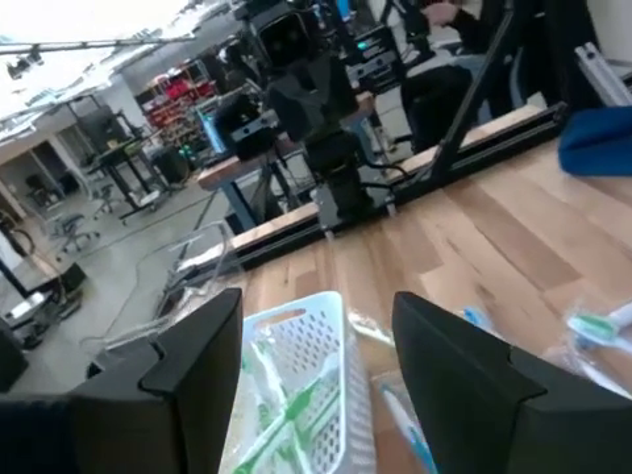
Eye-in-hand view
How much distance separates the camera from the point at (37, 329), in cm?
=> 355 centimeters, roughly.
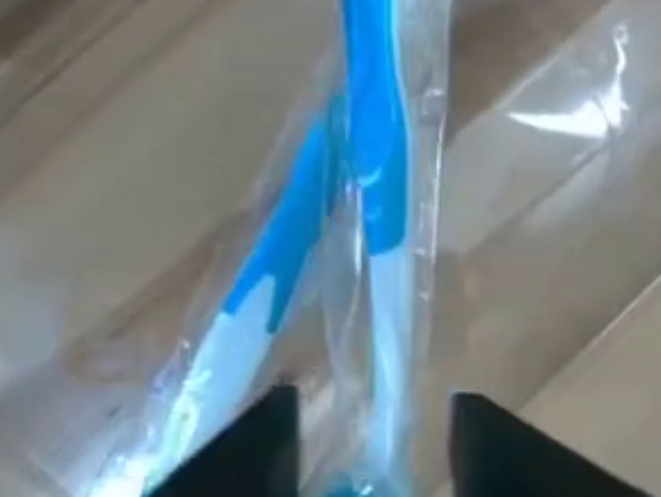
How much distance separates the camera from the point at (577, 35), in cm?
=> 18 centimeters, roughly.
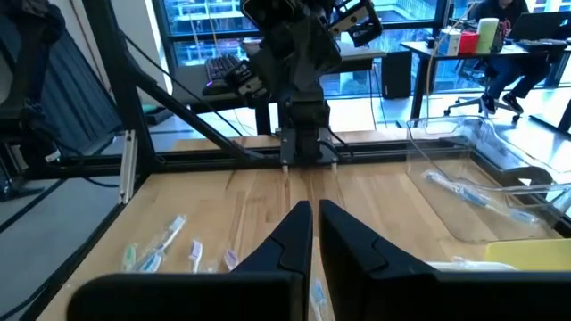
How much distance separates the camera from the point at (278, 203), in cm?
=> 53 centimeters, roughly.
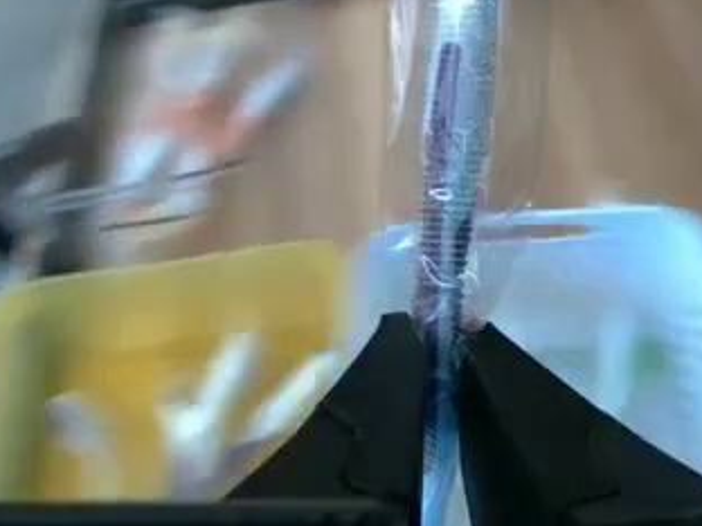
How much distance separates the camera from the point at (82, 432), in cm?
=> 38 centimeters, roughly.
